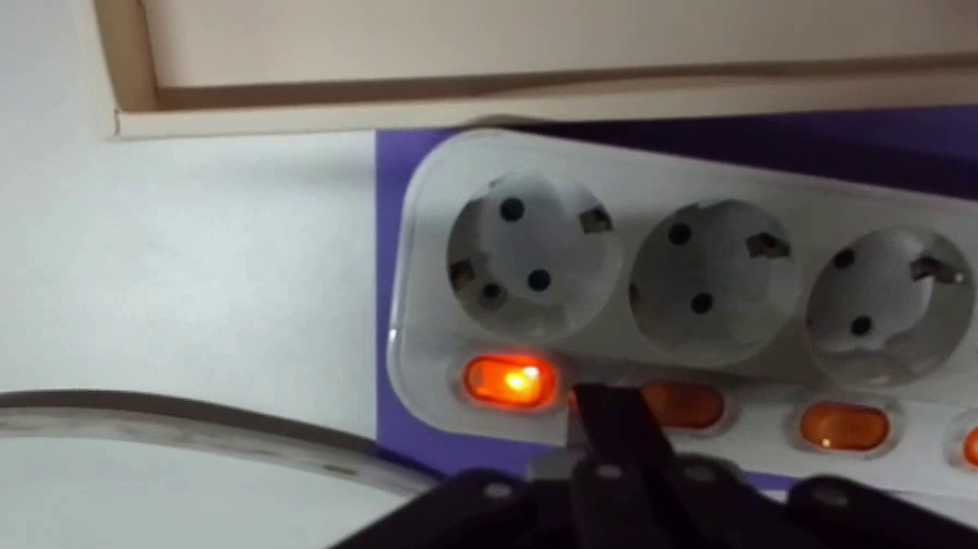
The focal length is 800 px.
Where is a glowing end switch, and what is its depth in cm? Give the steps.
Position in the image: (510, 379)
Edge pixels: (461, 382), (560, 382)
Apparent size = 560 - 461 = 99 px
Physical size ≈ 2.4 cm
Depth = focal length × physical size / apparent size = 800 × 2.4 / 99 = 19.4 cm
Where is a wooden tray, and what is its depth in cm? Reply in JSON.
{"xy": [255, 122], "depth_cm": 19.5}
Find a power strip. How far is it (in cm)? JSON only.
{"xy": [785, 358], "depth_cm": 19.1}
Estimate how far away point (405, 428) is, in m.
0.234
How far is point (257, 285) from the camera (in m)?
0.221
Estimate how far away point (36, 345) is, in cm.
22.4
